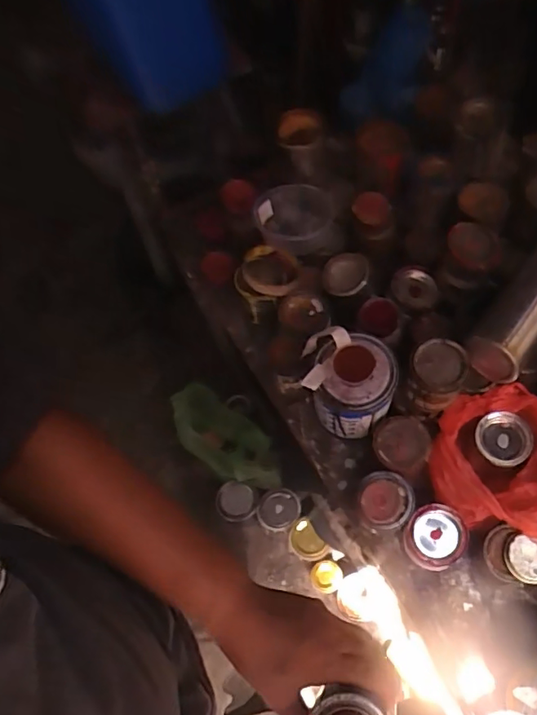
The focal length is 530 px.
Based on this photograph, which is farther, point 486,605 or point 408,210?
point 408,210

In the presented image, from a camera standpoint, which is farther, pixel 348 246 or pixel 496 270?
pixel 348 246

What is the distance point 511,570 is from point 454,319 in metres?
0.347

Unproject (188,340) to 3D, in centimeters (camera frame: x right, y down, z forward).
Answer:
(-22.4, -4.0, 168.4)

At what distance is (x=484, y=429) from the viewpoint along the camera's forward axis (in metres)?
0.643

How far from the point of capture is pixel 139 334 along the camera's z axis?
1745 millimetres

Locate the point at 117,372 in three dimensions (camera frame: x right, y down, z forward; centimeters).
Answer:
(-44.6, 5.9, 173.3)

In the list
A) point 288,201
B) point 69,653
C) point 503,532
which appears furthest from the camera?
point 288,201

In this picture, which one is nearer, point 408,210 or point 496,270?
point 496,270

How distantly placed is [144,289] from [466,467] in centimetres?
134.7

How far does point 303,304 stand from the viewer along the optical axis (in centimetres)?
76.6

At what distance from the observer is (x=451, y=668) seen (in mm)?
561

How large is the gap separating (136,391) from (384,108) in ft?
3.703

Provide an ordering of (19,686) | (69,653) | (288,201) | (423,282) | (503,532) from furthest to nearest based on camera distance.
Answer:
(288,201) > (423,282) > (503,532) > (69,653) > (19,686)

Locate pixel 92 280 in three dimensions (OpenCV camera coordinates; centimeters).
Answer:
(-52.0, -22.4, 179.2)

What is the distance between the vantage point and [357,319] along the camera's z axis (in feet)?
2.337

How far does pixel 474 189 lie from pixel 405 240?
135 mm

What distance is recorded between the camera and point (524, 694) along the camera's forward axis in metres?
0.522

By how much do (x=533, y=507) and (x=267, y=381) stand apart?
0.392 metres

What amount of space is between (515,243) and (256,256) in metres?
0.379

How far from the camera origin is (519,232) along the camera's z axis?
733mm

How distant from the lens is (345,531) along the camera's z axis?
1.186m

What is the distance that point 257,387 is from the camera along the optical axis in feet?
5.118
